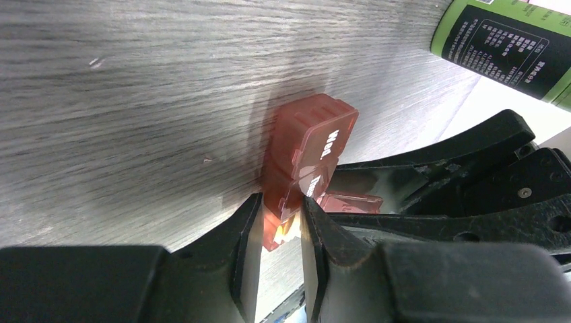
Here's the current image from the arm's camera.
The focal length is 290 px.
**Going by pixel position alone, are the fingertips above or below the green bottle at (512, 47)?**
Below.

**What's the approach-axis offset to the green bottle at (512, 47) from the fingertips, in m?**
About 0.094 metres.

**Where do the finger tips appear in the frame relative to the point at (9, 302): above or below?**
Above.

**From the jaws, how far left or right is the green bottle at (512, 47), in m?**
Right by 0.150 metres.

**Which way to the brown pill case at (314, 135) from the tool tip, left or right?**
Right.

